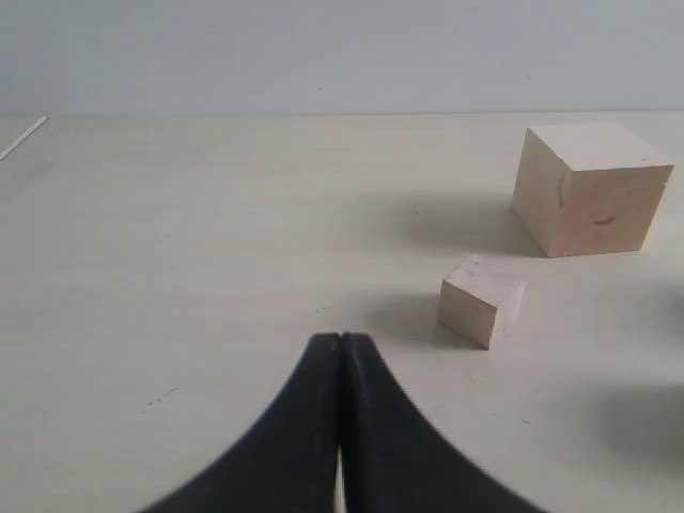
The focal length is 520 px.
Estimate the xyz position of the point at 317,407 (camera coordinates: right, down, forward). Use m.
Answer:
(-0.003, 0.028, 0.084)

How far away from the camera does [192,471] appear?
0.932 ft

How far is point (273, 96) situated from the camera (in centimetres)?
65.6

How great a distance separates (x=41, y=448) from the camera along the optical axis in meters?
0.296

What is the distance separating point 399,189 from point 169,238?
220mm

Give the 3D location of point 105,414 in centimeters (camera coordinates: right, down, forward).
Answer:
(-13.8, 10.7, 31.3)

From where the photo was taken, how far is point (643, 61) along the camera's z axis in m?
0.629

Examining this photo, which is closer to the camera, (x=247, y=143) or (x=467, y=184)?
(x=467, y=184)

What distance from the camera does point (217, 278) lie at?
16.20 inches

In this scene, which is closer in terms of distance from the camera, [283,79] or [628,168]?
[628,168]

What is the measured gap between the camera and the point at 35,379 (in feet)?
1.096

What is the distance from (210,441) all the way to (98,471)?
0.192 ft

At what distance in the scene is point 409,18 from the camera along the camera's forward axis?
601mm

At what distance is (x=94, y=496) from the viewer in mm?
274

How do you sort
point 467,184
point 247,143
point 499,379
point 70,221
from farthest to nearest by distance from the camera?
point 247,143 > point 467,184 > point 70,221 > point 499,379

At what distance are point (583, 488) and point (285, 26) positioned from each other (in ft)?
1.744
